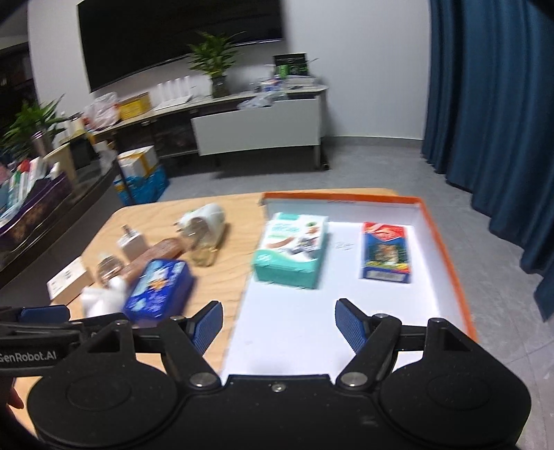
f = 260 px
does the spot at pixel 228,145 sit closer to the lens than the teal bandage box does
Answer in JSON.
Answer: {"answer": false}
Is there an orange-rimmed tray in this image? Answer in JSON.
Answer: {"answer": true}
